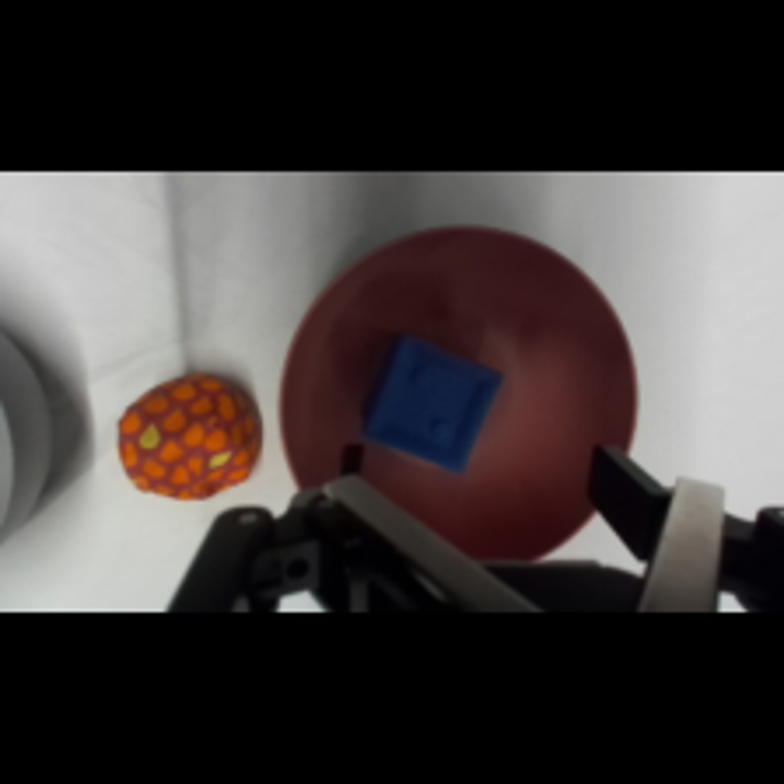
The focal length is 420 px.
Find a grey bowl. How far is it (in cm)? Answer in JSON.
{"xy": [26, 439], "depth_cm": 20.7}
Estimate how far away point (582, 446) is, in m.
0.23
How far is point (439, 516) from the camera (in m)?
0.25
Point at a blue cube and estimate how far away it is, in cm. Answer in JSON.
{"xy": [432, 404], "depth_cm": 21.9}
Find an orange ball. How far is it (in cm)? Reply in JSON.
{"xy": [190, 435], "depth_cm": 20.4}
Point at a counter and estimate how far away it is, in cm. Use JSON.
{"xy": [736, 264], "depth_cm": 26.2}
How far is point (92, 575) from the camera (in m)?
0.27
